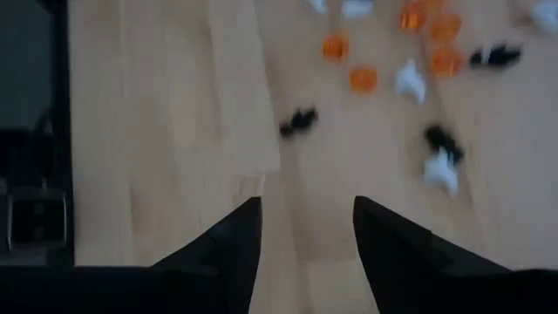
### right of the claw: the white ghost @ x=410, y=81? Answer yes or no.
yes

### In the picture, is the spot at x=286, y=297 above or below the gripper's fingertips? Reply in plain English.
The spot at x=286, y=297 appears below the gripper's fingertips in the picture.

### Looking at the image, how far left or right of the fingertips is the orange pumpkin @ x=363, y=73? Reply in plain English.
59 millimeters to the right, roughly.

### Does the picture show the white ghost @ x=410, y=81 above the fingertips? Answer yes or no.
Yes.

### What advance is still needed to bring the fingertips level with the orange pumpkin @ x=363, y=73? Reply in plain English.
155 millimeters ahead.

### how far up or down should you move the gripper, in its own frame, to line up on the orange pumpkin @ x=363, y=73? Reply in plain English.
The TCP, moving up or down in the end effector's frame to center on the orange pumpkin @ x=363, y=73, needs to go 38 millimeters up.

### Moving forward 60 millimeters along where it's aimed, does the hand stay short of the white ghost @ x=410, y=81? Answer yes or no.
yes

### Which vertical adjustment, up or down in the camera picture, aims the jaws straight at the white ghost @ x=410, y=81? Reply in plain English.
Head up to aim at the white ghost @ x=410, y=81.

